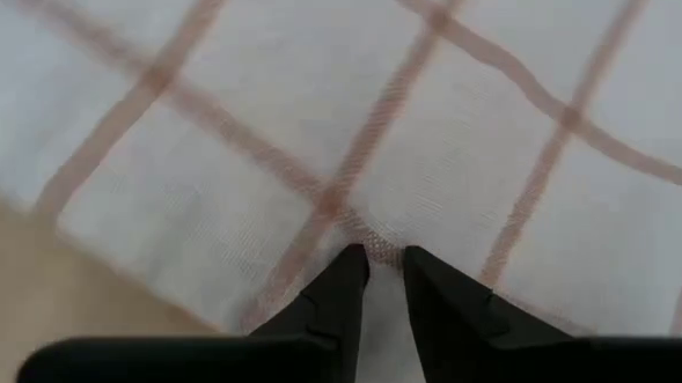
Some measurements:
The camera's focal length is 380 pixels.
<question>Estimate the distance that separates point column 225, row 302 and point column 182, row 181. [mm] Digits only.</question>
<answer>37</answer>
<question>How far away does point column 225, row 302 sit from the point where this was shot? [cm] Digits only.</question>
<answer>10.7</answer>
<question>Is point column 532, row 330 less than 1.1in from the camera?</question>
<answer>no</answer>
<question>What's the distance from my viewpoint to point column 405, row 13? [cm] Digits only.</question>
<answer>12.0</answer>
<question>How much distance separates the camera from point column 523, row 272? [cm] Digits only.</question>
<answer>12.4</answer>
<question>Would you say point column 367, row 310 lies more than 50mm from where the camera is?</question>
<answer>yes</answer>
